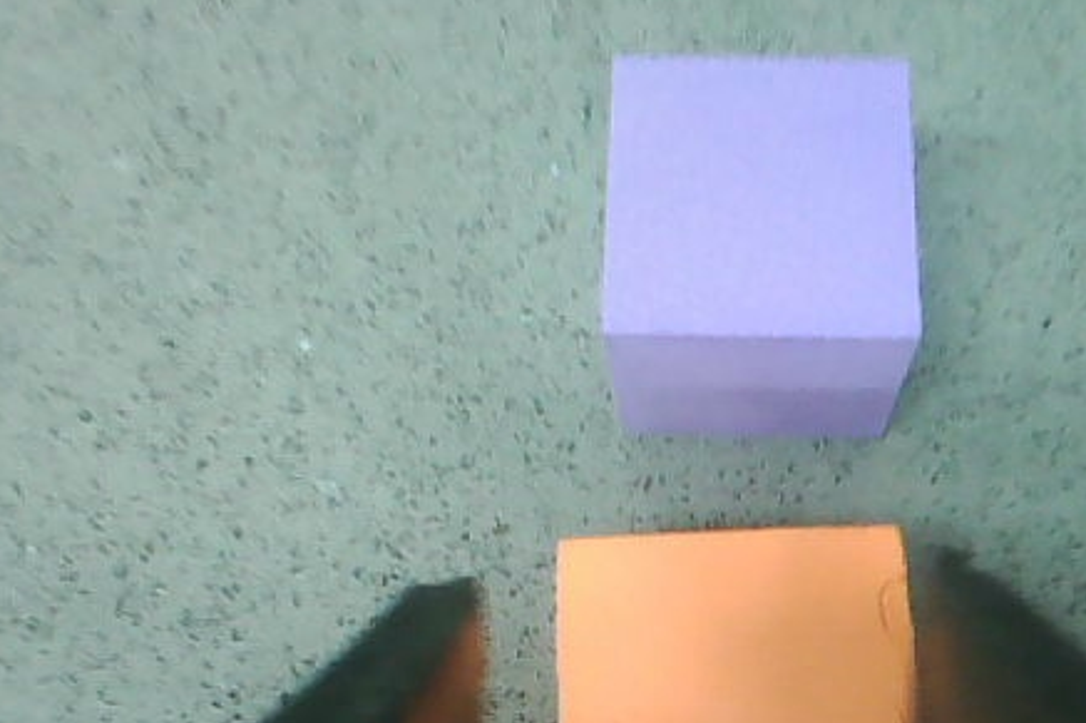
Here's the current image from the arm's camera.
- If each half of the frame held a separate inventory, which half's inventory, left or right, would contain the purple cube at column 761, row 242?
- Right.
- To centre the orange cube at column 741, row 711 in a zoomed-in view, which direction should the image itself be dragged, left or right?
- Left.
